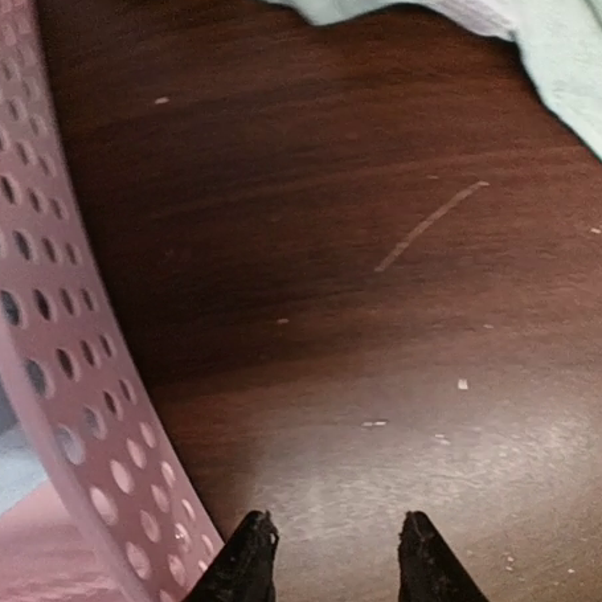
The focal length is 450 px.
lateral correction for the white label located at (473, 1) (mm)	right by 42
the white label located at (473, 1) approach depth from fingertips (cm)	7.7
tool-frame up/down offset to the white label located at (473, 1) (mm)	up by 125
